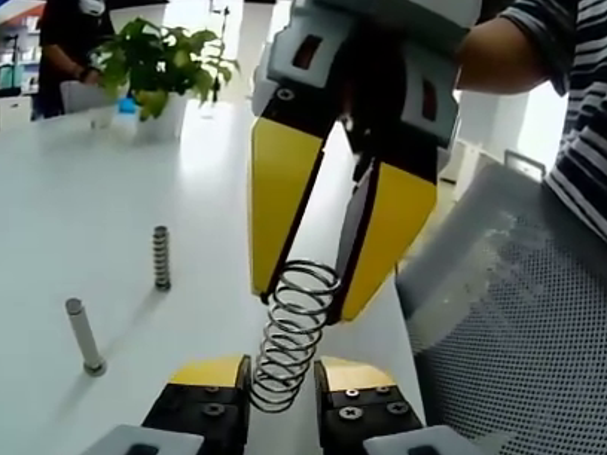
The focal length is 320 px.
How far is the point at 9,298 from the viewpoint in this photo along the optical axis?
17.6 centimetres

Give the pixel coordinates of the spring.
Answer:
[287, 338]

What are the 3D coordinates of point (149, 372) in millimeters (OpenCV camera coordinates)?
(-99, 97, 173)

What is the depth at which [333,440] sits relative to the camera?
65 millimetres

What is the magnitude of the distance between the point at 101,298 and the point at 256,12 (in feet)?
15.822

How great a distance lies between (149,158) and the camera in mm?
575

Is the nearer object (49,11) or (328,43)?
(328,43)

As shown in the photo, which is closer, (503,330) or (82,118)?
(503,330)

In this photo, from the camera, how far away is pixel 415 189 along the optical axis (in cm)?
9.2

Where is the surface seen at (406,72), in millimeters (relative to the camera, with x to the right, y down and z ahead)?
(45, -64, 115)

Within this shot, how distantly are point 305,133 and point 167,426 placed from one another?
0.090 metres

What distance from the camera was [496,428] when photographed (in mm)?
149

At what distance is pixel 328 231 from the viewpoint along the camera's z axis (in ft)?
1.395

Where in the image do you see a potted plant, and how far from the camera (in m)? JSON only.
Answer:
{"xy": [158, 63], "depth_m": 0.611}

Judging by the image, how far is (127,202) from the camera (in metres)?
0.384

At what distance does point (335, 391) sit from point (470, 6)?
0.518 feet

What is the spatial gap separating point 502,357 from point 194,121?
111.6cm

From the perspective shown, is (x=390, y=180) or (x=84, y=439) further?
(x=84, y=439)

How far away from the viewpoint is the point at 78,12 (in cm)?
76.9
